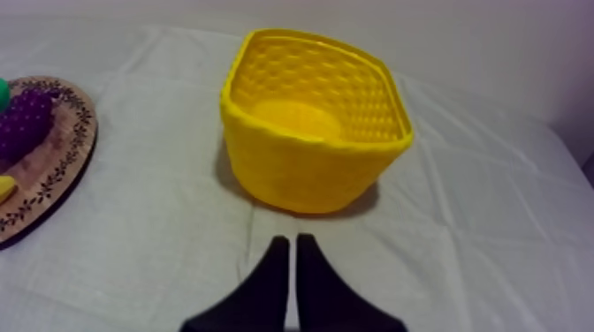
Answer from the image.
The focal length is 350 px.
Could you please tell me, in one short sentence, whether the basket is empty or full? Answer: The basket appears to be empty.
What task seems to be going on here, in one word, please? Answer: Grasping
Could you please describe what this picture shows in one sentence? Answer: A yellow basket stands on a surface covered with a white cloth, with a brown patterned plate holding purple, green and yellow items at the left edge and dark gripper fingers at the bottom.
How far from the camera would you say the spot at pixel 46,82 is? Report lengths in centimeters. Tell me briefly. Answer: I'd estimate 37.8cm.
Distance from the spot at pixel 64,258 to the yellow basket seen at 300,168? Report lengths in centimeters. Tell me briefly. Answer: 22.9cm or so.
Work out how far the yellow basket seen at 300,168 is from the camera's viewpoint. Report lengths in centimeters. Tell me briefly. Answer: 28.9cm.
